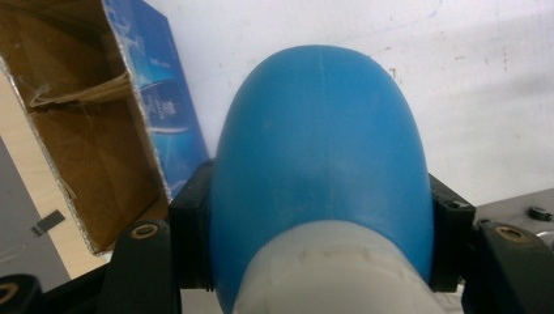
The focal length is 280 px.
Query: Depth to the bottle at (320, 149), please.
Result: 7.1 centimeters
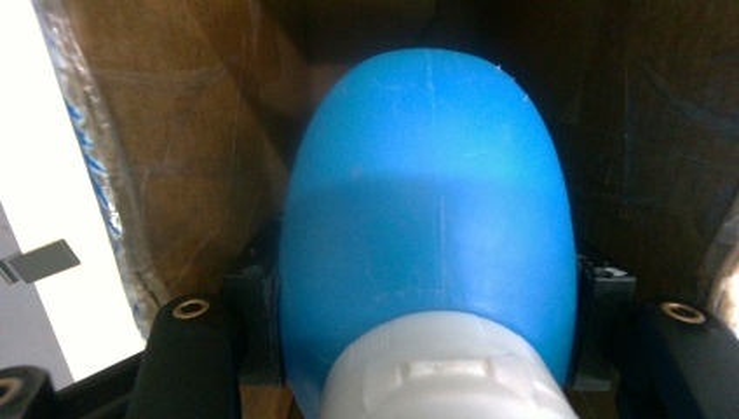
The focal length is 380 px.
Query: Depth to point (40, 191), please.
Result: 23.9 centimeters
